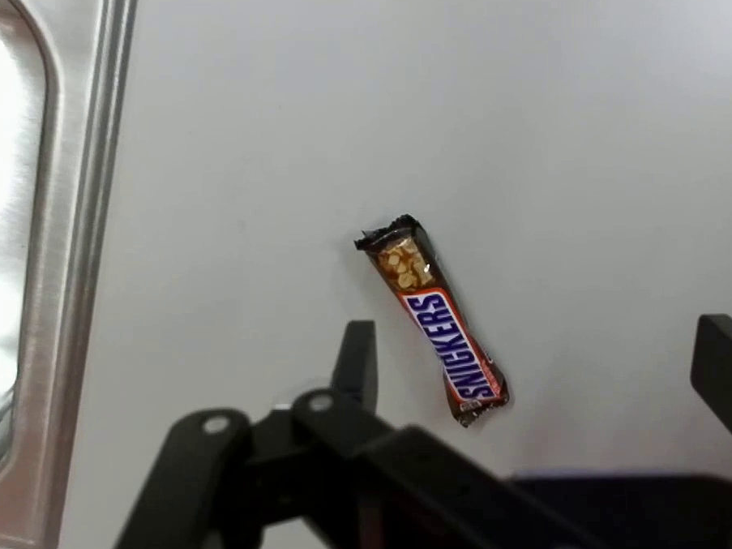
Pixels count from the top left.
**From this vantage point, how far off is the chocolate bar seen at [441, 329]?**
Around 31.8 centimeters.

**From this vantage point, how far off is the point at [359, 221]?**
Around 32.6 centimeters.

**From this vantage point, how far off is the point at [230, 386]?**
Around 36.2 centimeters.

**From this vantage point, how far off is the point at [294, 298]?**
Around 34.2 centimeters.

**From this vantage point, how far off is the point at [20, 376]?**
Around 36.0 centimeters.

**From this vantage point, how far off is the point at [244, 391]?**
Around 36.4 centimeters.

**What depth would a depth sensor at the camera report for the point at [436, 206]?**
Estimated at 32.2 centimeters.

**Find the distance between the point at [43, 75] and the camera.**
30.7 centimeters, roughly.

